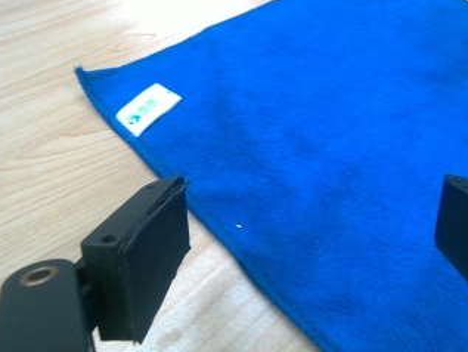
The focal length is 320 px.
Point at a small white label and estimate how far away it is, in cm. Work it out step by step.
Pixel: (157, 99)
Opposite edges: (125, 126), (168, 89)
Size in the image = √((168 − 125)² + (126 − 89)²) = 57 px
Real size ≈ 3.4 cm
Depth = focal length × real size / size in the image = 320 × 3.4 / 57 = 19.1 cm
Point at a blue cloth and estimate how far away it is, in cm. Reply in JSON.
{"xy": [356, 96], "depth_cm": 20.4}
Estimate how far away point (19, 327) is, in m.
0.05
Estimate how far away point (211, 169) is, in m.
0.17
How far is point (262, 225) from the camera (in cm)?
15.3
